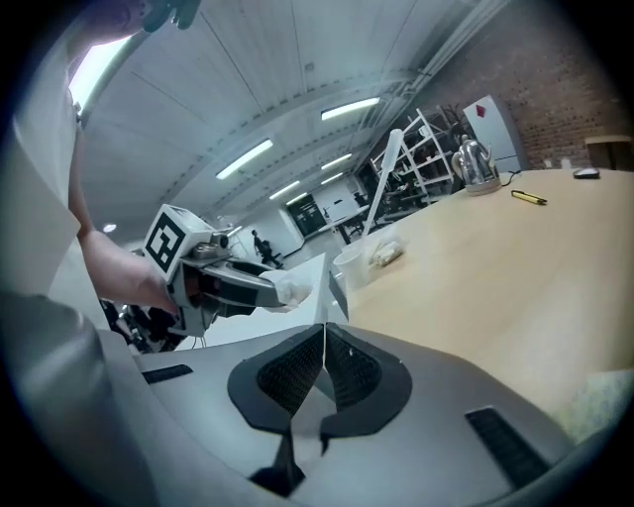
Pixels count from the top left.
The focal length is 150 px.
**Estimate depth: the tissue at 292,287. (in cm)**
About 16.3 centimeters.

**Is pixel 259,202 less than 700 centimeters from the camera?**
Yes.

